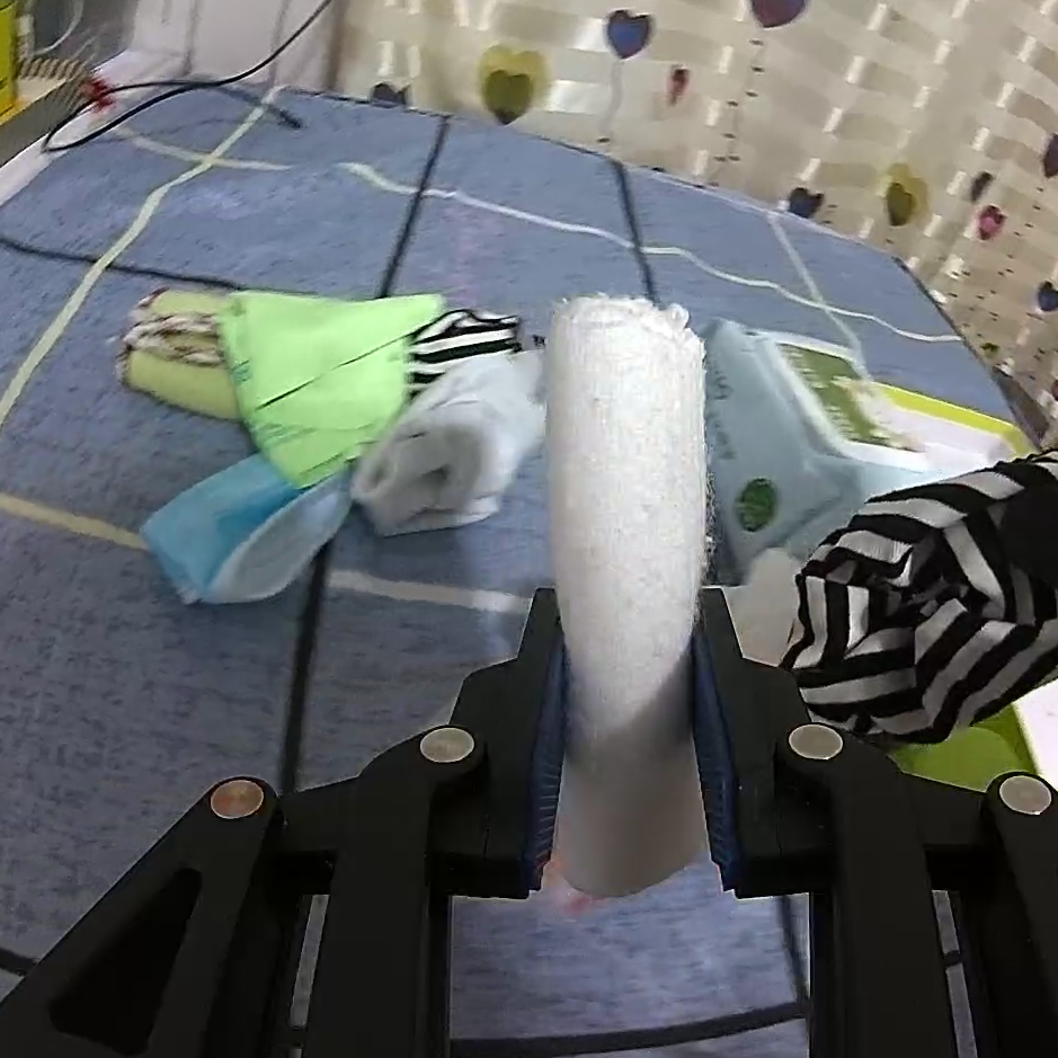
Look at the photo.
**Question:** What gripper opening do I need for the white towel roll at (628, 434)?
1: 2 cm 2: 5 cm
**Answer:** 1

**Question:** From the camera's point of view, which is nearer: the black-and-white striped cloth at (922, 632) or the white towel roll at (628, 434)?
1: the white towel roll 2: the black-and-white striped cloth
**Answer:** 1

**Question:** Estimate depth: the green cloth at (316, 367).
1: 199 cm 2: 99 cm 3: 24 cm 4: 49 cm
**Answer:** 3

